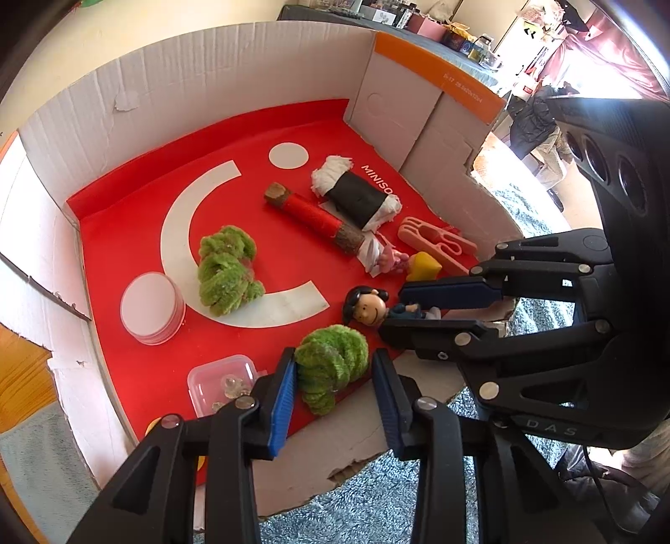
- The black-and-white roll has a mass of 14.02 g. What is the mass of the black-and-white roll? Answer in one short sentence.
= The black-and-white roll has a mass of 14.02 g.
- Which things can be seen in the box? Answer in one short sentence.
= There are two fuzzy green bundles, a red stick with brown ends, a black-and-white roll, a clothes peg, a small doll-like figure, a round white-lidded container and a small clear container.
- Test: the green fuzzy ball near (331,366) width greater than 2 inches? Yes or no?
= No.
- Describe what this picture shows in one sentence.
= Black robotic grippers reach into an open cardboard box with a red floor that holds a mix of small objects.
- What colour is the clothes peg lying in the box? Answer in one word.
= Pink
